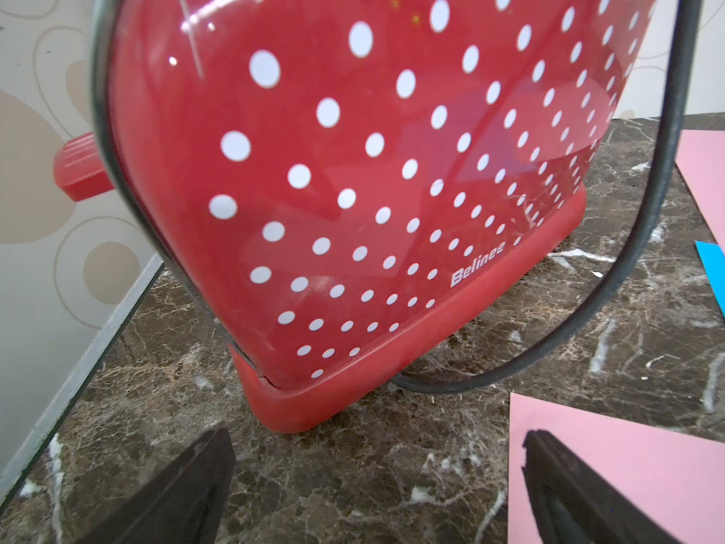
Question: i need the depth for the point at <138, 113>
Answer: 6.7 cm

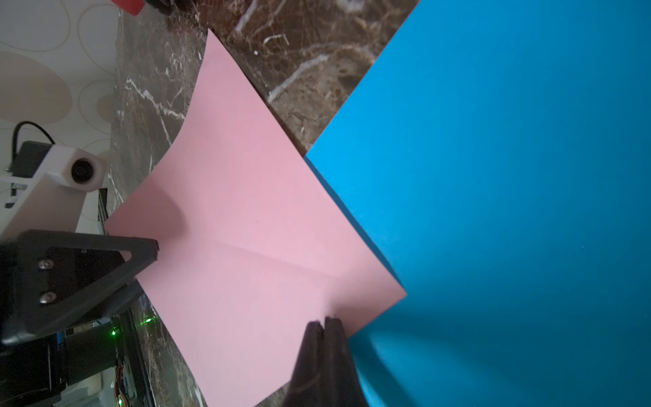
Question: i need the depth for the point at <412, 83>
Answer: 7.2 cm

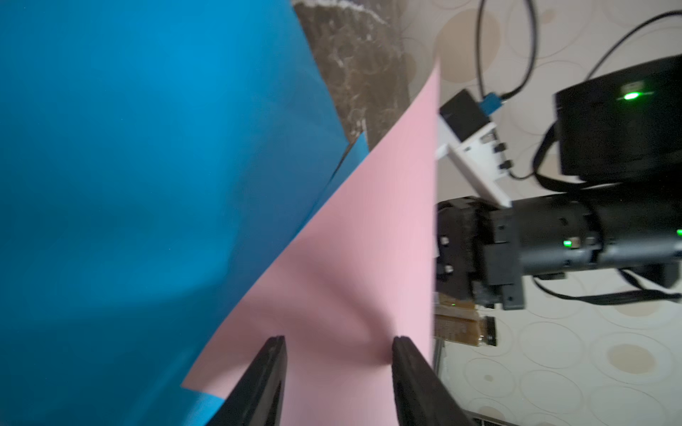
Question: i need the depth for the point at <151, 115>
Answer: 7.7 cm

